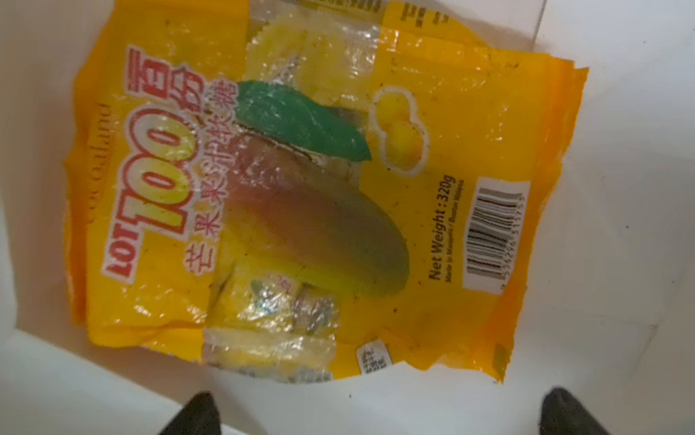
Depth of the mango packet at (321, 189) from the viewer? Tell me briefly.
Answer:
About 16.9 centimeters from the camera.
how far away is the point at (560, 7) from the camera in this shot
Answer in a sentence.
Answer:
The camera is 18.1 centimeters from the point at (560, 7).
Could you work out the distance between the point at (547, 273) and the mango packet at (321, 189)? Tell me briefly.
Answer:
About 11.6 centimeters apart.
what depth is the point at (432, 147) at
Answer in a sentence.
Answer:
Its depth is about 16.6 centimeters.
